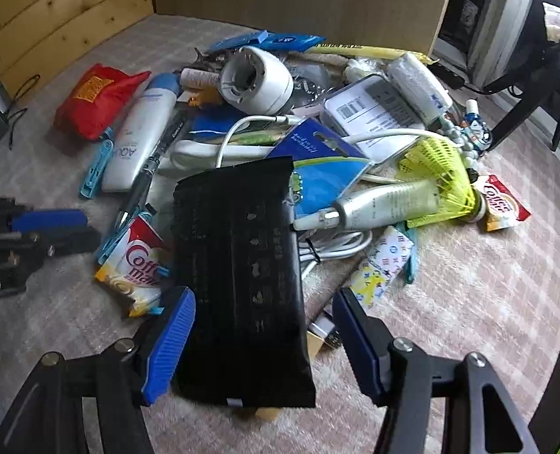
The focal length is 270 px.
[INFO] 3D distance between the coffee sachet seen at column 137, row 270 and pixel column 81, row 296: 6.3 centimeters
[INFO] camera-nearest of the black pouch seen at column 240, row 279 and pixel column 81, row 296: the black pouch seen at column 240, row 279
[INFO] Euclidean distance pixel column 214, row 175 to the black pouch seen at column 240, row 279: 6.9 centimeters
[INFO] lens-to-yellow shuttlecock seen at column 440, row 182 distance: 16.4 centimeters
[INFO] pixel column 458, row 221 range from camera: 18.9 centimeters
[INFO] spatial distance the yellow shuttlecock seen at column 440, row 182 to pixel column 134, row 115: 26.2 centimeters
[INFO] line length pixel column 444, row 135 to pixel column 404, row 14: 15.7 centimeters
